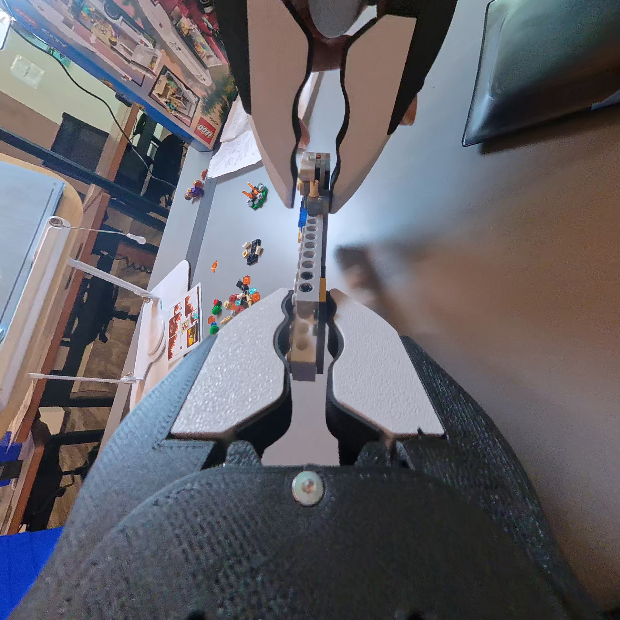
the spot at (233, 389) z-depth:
7.4 cm
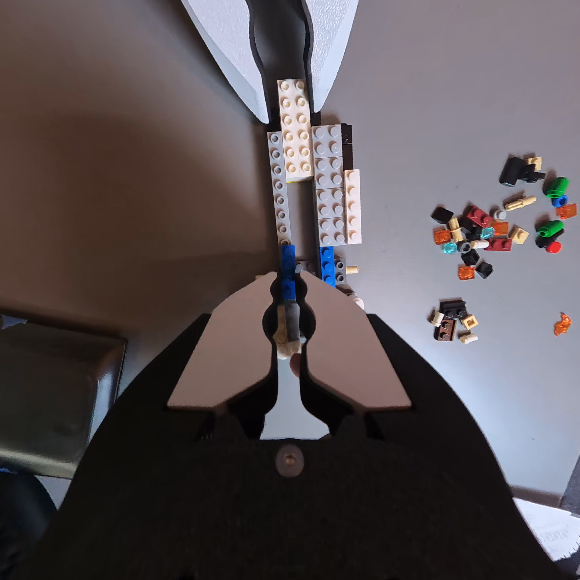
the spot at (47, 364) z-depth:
14.9 cm
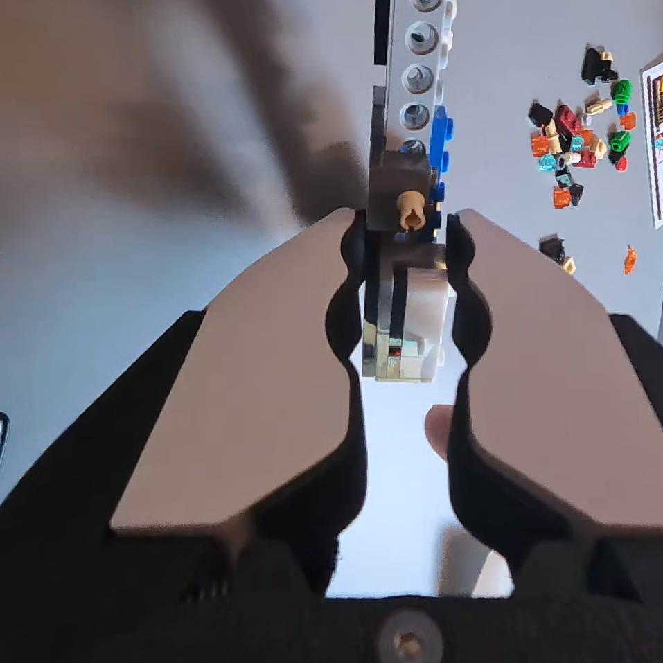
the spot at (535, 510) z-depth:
6.7 cm
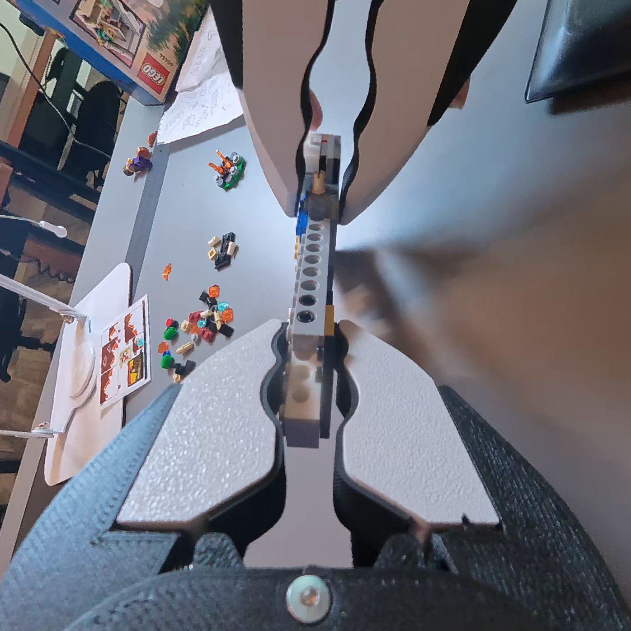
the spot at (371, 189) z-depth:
15.8 cm
